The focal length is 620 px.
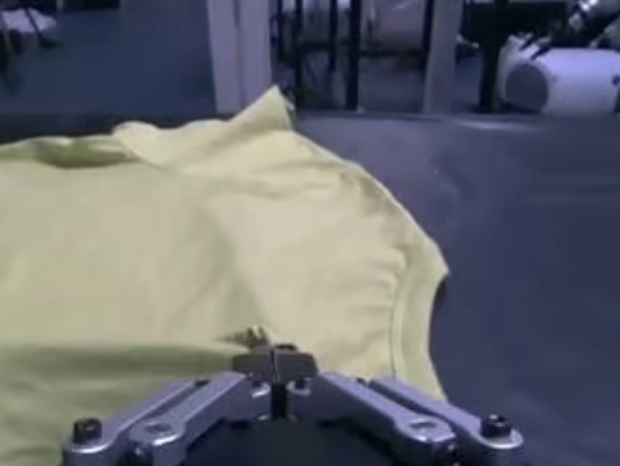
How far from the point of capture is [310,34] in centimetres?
358.6

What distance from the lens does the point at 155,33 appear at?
400.2 centimetres

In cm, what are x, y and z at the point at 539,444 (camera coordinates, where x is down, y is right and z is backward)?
(8.8, 9.5, -27.3)

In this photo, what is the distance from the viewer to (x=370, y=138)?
53.6 cm

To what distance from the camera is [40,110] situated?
9.208 ft

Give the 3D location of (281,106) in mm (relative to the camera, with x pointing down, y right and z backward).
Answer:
(-113, -26, -552)

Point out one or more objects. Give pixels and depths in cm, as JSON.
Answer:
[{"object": "T-shirt", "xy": [14, 253], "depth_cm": 37.8}]

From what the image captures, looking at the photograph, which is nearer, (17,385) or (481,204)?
(17,385)

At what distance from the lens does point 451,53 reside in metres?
1.448

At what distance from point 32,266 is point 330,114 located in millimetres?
315

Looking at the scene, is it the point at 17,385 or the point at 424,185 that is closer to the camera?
the point at 17,385

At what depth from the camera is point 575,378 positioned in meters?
0.307

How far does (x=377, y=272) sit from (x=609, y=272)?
133 millimetres

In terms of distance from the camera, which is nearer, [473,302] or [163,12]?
[473,302]

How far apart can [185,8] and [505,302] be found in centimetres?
471.3

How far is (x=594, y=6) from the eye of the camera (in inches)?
75.19

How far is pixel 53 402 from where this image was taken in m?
0.271

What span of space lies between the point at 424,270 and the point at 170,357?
157 mm
